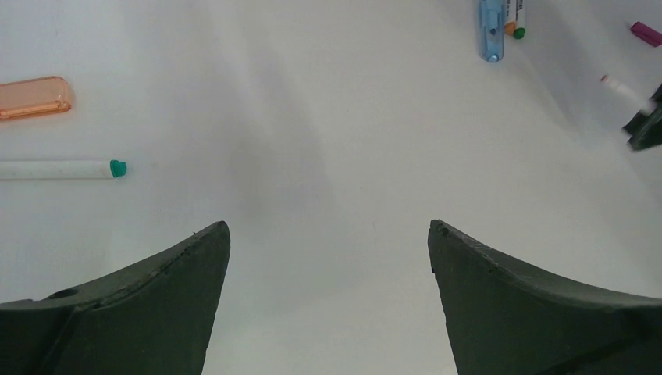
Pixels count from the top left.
the light blue cap at (491, 30) horizontal side vs hand: right
the orange pen cap at (33, 97) L-R distance from jaws: 21 cm left
